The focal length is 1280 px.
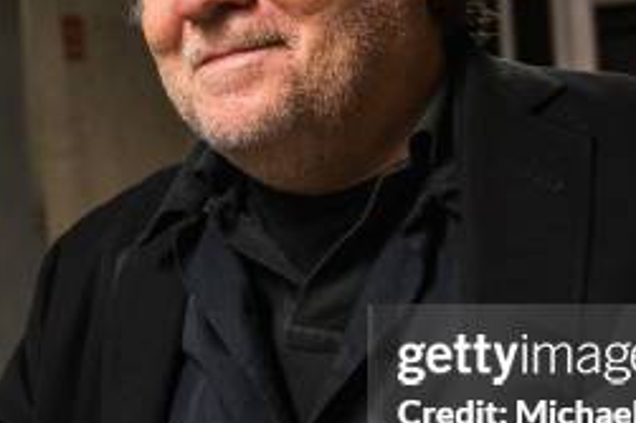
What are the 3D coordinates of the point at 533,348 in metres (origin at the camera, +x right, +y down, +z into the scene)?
(0.17, 0.11, 1.02)

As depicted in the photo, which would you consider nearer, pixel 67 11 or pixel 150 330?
pixel 150 330

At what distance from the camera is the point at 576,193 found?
3.46 ft

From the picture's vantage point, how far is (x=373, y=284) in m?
1.11

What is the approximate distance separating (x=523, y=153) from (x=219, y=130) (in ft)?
0.87

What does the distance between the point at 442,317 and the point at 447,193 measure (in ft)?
0.37

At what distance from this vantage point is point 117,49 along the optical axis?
630 cm

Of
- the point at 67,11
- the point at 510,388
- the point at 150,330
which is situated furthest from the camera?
the point at 67,11

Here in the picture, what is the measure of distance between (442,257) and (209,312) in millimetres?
220

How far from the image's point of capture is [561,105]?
3.69ft

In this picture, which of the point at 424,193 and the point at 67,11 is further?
the point at 67,11

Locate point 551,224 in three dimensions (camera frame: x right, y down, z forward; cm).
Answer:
(19, 1, 105)

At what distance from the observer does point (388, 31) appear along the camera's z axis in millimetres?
1157

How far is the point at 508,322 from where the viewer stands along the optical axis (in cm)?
103

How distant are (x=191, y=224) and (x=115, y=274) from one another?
94 millimetres

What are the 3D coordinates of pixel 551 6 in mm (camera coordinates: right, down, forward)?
(1213, -1073, 6787)

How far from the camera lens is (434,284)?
1103 millimetres

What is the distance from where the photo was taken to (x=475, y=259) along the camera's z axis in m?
1.04

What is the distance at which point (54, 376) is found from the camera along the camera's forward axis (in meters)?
1.26

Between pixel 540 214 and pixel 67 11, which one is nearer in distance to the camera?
pixel 540 214

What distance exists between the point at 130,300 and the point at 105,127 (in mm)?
5068

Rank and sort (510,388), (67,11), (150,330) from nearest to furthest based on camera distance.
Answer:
1. (510,388)
2. (150,330)
3. (67,11)

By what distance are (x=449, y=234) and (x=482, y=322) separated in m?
0.11
